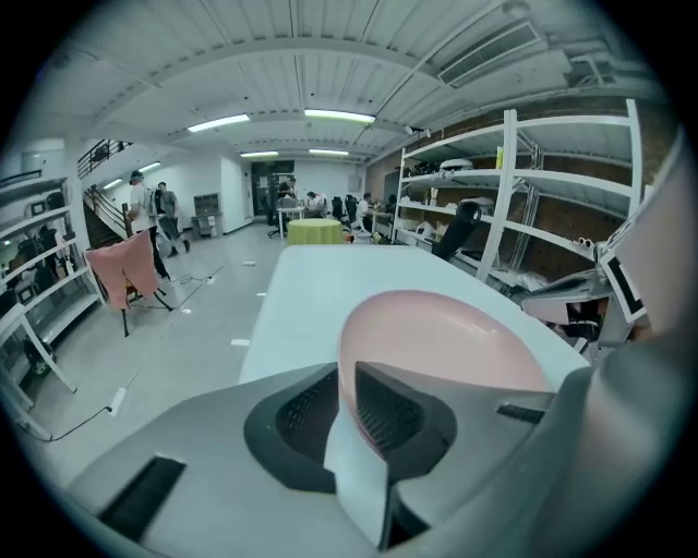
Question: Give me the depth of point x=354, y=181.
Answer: 5.76 m

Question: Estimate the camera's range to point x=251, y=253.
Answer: 2.97 m

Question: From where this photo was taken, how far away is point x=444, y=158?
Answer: 2.05 m

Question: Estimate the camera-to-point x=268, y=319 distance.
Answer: 0.27 m

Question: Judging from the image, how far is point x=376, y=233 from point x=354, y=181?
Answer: 3.93 m

